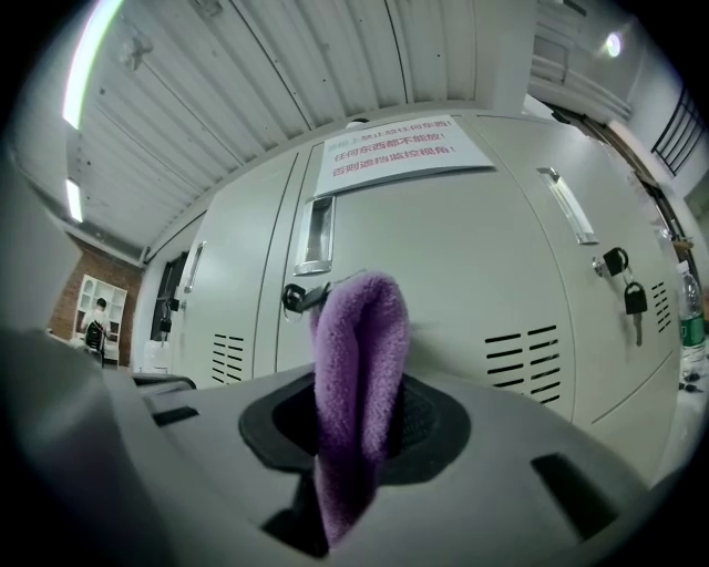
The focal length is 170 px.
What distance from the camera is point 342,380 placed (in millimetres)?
64

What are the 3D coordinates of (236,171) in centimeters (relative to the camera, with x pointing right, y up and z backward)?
(-111.6, 100.1, -121.1)

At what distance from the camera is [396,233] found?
0.15 m

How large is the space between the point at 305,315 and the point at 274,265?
7.5 centimetres

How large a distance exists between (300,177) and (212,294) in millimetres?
221

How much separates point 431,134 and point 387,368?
0.28 metres

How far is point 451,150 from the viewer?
15.9 cm

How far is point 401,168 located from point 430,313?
0.16 m

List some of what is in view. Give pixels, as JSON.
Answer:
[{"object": "cloth", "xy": [358, 375]}]

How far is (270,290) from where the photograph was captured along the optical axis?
0.17 meters

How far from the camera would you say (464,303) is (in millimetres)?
111

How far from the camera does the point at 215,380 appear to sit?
0.512 ft

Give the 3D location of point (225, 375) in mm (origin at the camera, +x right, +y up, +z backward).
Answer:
(-156, -117, -153)

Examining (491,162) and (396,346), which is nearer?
(396,346)

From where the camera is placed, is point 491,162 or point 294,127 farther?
point 294,127

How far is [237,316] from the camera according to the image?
0.17 meters

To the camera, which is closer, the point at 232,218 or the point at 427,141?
the point at 427,141

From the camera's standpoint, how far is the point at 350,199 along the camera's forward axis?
0.18m
